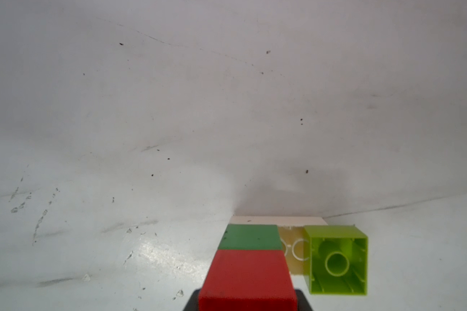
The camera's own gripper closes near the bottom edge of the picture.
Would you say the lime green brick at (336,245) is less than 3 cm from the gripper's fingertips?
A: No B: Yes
A
